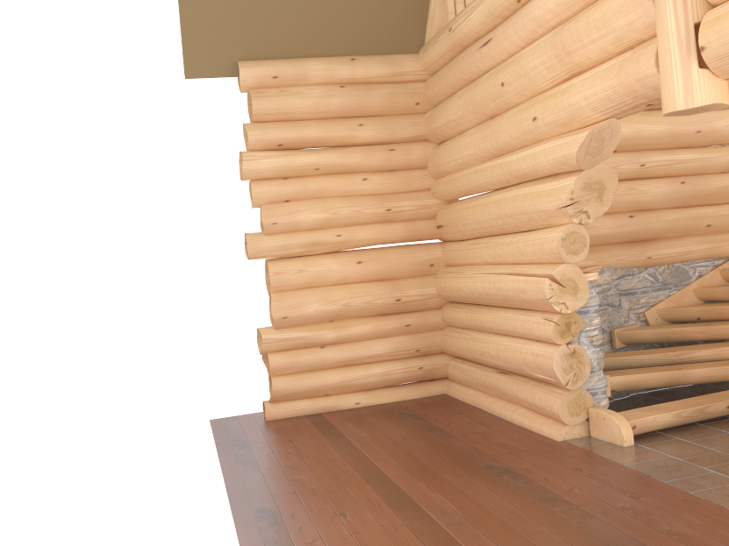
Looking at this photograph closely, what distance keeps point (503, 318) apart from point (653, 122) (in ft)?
9.31

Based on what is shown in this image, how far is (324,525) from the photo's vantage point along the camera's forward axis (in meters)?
5.54

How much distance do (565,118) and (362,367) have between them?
4.52 meters

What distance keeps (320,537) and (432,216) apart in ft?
18.0

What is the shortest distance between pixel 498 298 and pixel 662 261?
2.13 meters

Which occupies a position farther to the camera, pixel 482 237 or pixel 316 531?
pixel 482 237

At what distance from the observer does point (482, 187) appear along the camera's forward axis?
8.54 m

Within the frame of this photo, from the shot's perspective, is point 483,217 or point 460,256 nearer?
point 483,217

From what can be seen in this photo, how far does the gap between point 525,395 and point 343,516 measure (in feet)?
9.22

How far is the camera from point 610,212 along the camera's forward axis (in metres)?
8.62

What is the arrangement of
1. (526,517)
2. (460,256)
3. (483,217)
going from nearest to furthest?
(526,517) < (483,217) < (460,256)

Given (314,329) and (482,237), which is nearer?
(482,237)

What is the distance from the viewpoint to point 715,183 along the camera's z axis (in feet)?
29.1

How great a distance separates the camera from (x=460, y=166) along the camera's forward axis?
29.6 ft

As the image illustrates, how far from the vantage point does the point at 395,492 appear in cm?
613

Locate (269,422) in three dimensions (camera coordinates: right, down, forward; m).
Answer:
(-1.14, 1.81, 9.42)

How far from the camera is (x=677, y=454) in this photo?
6.27 metres

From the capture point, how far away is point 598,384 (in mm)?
7203

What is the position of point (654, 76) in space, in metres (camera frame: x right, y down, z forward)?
(1.97, -1.33, 5.22)

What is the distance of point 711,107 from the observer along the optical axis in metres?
4.90

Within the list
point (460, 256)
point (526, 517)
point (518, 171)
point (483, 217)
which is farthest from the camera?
point (460, 256)

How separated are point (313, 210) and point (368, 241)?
32.2 inches

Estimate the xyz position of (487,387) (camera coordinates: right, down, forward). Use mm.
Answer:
(1398, 1307, 8794)
